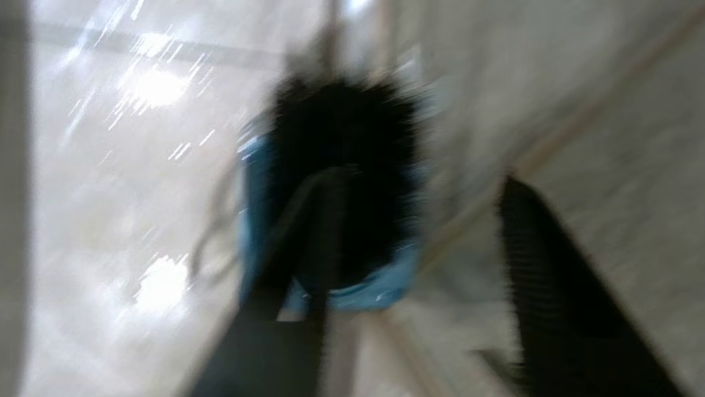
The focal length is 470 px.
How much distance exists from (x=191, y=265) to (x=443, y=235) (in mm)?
236

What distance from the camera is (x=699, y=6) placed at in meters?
0.459

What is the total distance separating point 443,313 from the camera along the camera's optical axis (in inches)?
18.80

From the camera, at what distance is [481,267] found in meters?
0.472

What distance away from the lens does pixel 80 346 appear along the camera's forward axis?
419 millimetres

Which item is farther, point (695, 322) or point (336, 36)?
point (695, 322)

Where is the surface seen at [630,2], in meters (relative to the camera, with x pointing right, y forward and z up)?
(0.266, 0.442, 0.187)

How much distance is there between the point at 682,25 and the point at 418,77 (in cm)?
28.1

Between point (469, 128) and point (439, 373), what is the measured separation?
0.259m

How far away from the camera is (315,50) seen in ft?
1.338

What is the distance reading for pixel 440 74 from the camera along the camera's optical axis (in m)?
0.429

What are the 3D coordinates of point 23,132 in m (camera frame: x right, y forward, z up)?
(-0.254, 0.377, 0.051)

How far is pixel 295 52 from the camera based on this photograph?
406 millimetres

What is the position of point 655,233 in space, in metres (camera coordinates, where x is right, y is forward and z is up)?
(0.337, 0.508, -0.039)

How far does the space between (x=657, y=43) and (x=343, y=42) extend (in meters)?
0.316

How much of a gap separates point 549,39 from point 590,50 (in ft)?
0.154

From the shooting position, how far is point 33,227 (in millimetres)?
391

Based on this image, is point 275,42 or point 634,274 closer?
point 275,42

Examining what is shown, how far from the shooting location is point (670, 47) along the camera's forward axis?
18.14 inches

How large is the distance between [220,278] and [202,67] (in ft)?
0.605
